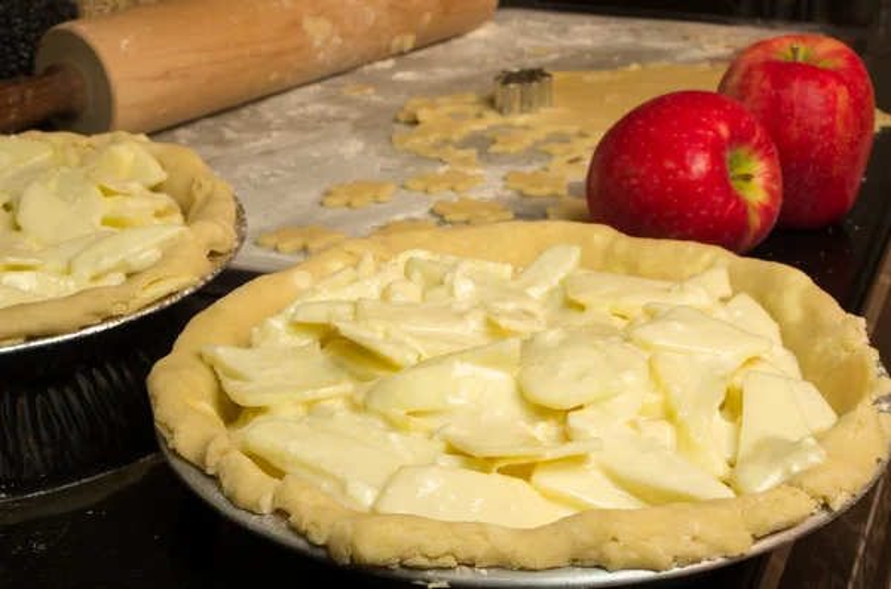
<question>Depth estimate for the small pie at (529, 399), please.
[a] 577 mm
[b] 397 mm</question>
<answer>a</answer>
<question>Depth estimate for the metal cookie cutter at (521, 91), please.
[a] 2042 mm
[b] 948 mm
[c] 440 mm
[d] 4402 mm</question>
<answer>b</answer>
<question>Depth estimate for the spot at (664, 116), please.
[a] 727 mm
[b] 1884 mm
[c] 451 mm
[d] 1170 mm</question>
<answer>a</answer>
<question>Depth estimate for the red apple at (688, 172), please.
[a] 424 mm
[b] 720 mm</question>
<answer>b</answer>
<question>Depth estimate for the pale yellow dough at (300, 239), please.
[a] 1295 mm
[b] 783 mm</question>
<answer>b</answer>
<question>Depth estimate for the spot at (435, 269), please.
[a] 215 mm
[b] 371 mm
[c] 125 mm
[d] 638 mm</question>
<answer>d</answer>
